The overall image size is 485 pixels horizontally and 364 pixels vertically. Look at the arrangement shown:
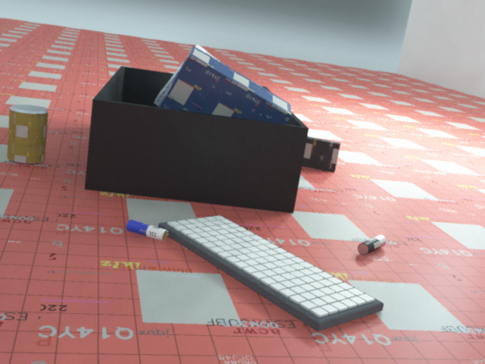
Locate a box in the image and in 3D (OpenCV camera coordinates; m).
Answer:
[321, 154], at (0.203, -0.071, 1.608)

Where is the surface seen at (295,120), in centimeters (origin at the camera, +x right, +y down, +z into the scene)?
(10.5, -12.2, 125.3)

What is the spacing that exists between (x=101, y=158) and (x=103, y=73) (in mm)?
1740

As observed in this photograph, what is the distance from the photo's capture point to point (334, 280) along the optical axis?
0.886m

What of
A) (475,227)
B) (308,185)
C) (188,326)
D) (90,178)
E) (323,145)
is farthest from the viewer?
(323,145)

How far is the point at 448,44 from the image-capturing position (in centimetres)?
538.0

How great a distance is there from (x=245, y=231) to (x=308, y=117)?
1.513 m

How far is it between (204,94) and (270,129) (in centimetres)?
14.4

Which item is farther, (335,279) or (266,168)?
(266,168)

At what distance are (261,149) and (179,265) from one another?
1.174 feet

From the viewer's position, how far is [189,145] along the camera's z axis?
116.3cm

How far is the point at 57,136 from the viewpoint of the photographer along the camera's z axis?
1530 millimetres

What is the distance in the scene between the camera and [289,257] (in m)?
0.946

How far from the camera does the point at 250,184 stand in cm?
119.6

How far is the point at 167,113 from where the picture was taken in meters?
1.142

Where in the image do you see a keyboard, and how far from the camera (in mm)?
[273,272], 881 mm

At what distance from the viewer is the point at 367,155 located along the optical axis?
6.272 feet

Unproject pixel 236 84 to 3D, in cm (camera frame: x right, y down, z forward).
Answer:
(-1.1, -18.4, 118.5)

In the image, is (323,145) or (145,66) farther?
(145,66)
